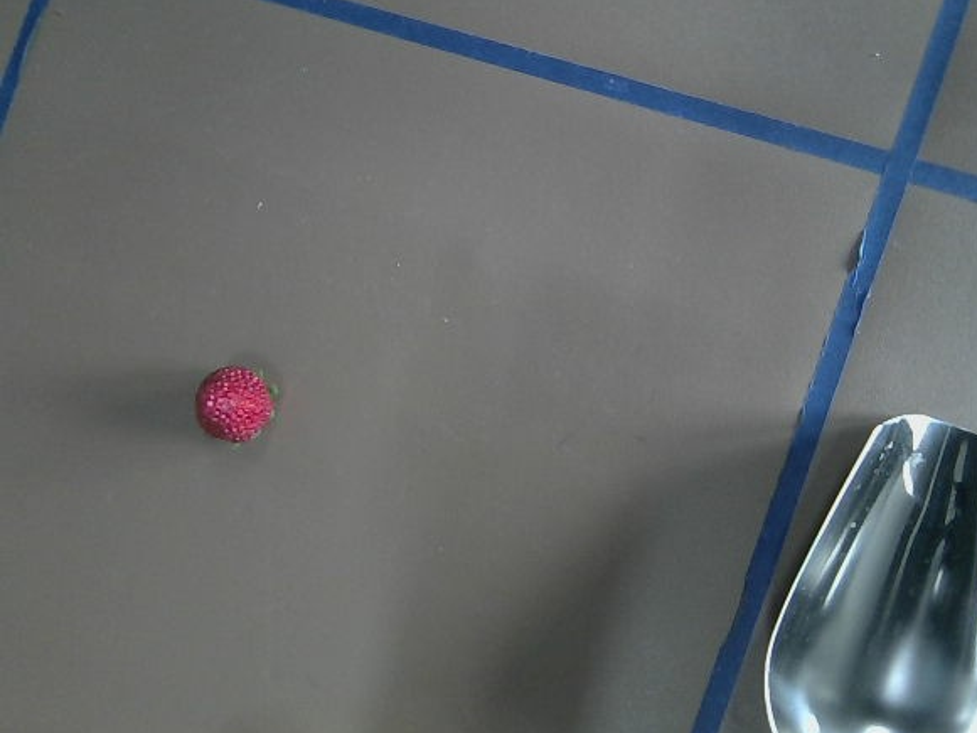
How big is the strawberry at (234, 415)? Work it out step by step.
Physical size ~ 3.2 cm
Edge pixels: (234, 366), (234, 442)
Size in the image = 442 - 366 = 76 px
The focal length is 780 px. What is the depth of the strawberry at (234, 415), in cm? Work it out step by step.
Distance = focal length * physical size / size in the image = 780 * 3.2 / 76 = 32.8 cm
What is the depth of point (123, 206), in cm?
35.9
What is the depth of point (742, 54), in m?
0.324
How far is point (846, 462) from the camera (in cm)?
31.0
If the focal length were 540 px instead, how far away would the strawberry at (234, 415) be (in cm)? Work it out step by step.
Distance = focal length * physical size / size in the image = 540 * 3.2 / 76 = 22.7 cm
